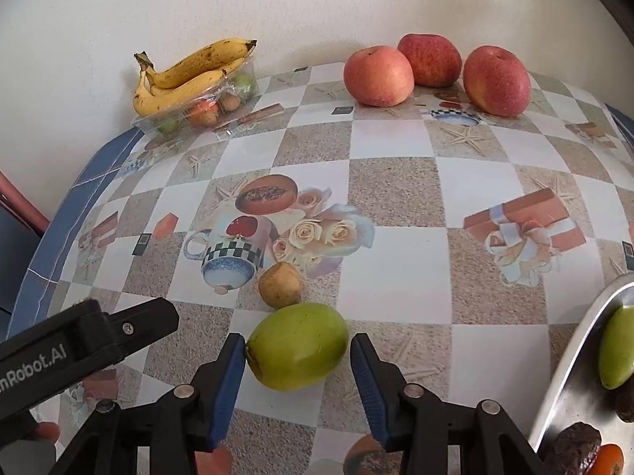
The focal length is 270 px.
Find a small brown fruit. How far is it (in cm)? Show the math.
Position in the image: (279, 284)
Endpoints: (258, 292), (302, 278)
Apparent span = sqrt((302 - 258)^2 + (292 - 278)^2) = 46 px
True span ≈ 2.5 cm
Depth = focal length * true span / apparent span = 270 * 2.5 / 46 = 14.7 cm
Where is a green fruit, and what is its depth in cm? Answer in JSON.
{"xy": [298, 345], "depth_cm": 10.8}
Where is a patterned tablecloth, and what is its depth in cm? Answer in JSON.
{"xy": [399, 271], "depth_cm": 14.6}
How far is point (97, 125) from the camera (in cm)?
44.9
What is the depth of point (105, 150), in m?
0.474
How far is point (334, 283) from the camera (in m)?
0.156
